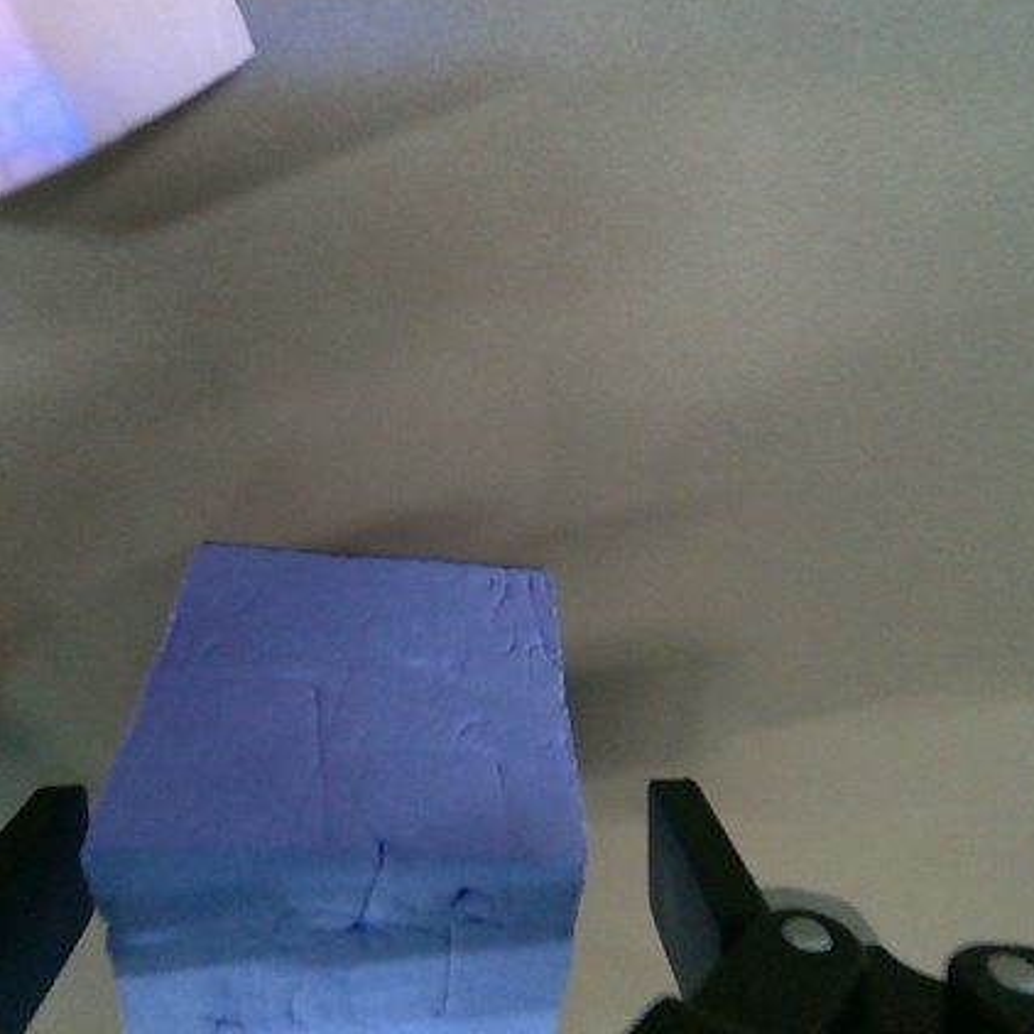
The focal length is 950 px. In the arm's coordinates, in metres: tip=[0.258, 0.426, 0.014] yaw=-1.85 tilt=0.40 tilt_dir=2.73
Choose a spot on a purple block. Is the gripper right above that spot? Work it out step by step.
Purple block: at (336, 780)
Going straight down, the gripper lands at: (382, 710)
Gap right in the picture ≈ 0.000 m
Gap up in the picture ≈ 0.041 m, ignoring height (the point only appears below the landing spot because of the viewpoint)
Picture right, in the arm's axes = (cos(yaw), sin(yaw)) = (cos(-1.85), sin(-1.85)) = (-0.276, -0.961)
Picture up, in the arm's axes = (-sin(yaw), cos(yaw)) = (0.961, -0.276)
Move = gap right * picture right + gap up * picture up = 0.000 * (-0.276, -0.961) + 0.041 * (0.961, -0.276) = (0.039, -0.011) m
Goal = tip + move = (0.258, 0.426) + (0.039, -0.011) = (0.297, 0.415) m
Distance to move = sqrt(0.039^2 + (-0.011)^2) = 0.041 m
Lined up (within 0.02 m)? 0.041 >= 0.02, so no
